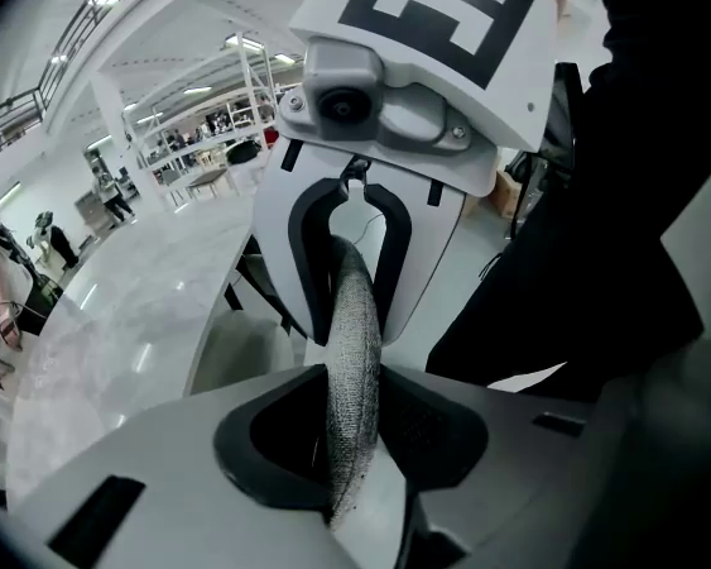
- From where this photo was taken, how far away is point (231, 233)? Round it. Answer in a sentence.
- From where the picture was taken, point (231, 233) is about 26 centimeters away.
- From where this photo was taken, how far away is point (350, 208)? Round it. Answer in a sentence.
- From where the picture was taken, point (350, 208) is about 167 centimeters away.
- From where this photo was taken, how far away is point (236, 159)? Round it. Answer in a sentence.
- From where the picture was taken, point (236, 159) is about 178 centimeters away.
